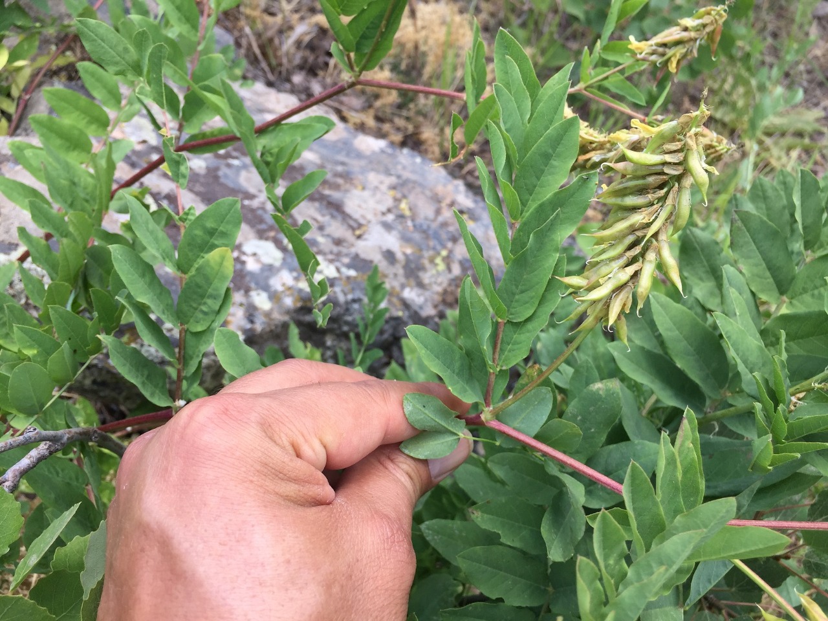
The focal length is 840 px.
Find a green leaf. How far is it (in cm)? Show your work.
Pixel: (528, 274)
Edge pixels: (509, 321), (553, 217)
Size in the image = sqrt((553 - 509)**2 + (321 - 217)**2) = 113 px
True size ~ 3.7 cm
Distance = focal length * true size / size in the image = 840 * 3.7 / 113 = 27.5 cm
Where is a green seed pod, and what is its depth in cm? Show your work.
Pixel: (697, 167)
Edge pixels: (687, 134), (706, 204)
Size in the image = sqrt((706 - 687)**2 + (204 - 134)**2) = 73 px
True size ~ 2.0 cm
Distance = focal length * true size / size in the image = 840 * 2.0 / 73 = 23.0 cm
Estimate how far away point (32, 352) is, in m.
0.338
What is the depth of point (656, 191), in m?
0.246
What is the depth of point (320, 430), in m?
0.292
